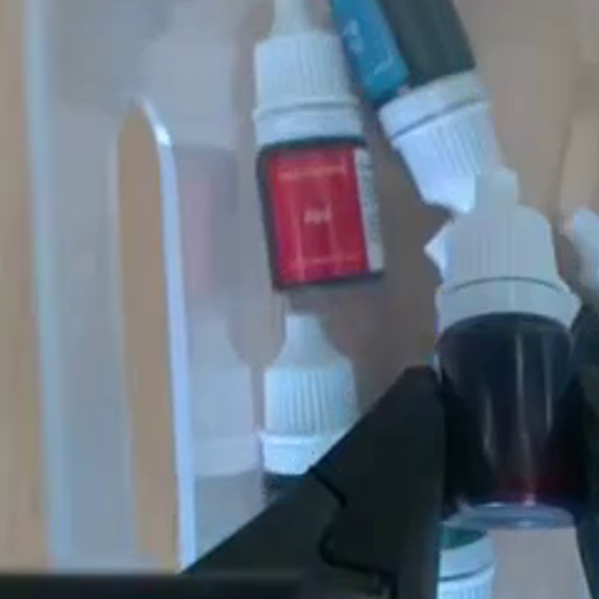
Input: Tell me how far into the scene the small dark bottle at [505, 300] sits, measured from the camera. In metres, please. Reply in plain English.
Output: The small dark bottle at [505, 300] lies at roughly 0.101 m from the camera.
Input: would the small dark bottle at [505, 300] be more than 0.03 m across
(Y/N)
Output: N
